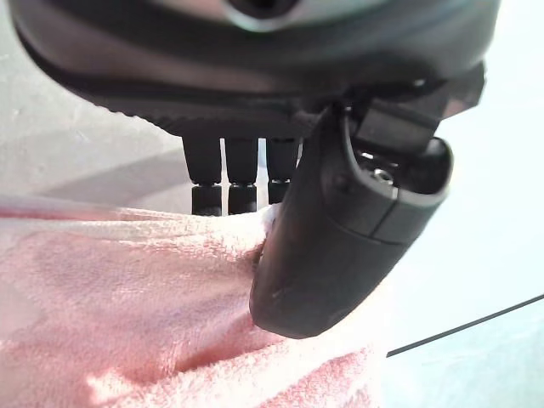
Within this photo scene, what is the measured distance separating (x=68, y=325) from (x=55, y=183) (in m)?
0.102

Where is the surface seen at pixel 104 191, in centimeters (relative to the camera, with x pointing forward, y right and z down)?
(18.1, -11.9, -1.4)

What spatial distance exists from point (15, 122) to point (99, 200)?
67 mm

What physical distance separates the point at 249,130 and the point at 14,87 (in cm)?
18.0

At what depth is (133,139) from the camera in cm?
18.3

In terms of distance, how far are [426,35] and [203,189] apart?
107 mm

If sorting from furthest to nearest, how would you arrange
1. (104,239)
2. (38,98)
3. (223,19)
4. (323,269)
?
(38,98) > (104,239) > (323,269) > (223,19)

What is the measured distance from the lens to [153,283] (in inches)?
4.23

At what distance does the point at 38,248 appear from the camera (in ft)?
0.385

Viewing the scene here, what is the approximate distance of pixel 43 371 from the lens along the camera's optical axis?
11.5 cm

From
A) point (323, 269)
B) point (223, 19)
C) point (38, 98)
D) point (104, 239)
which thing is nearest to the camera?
point (223, 19)

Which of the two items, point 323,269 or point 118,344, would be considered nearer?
point 323,269

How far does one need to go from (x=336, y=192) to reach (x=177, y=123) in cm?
5.7

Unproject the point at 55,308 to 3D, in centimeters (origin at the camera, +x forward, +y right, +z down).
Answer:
(11.9, -10.2, 4.5)

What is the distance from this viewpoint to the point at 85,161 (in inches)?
6.91

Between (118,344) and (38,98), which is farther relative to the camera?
(38,98)

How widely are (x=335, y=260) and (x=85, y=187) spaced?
0.616 feet

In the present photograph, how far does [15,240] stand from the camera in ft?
0.392

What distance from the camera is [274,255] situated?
73 millimetres

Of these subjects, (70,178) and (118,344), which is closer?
(118,344)

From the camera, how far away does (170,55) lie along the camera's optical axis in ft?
0.143

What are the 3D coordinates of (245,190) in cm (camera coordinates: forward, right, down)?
(12.9, -1.4, -1.1)

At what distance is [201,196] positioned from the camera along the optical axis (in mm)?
126
